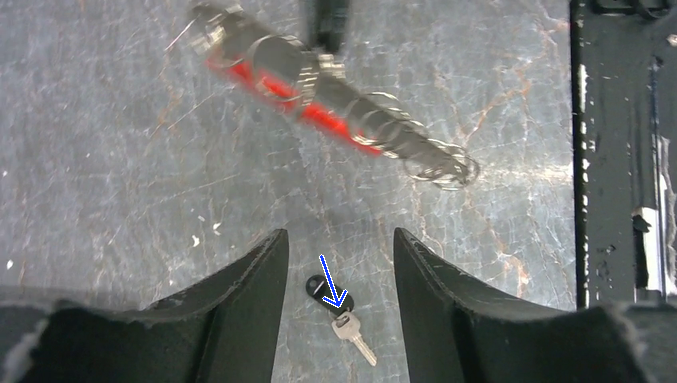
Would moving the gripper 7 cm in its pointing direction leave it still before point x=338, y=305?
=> No
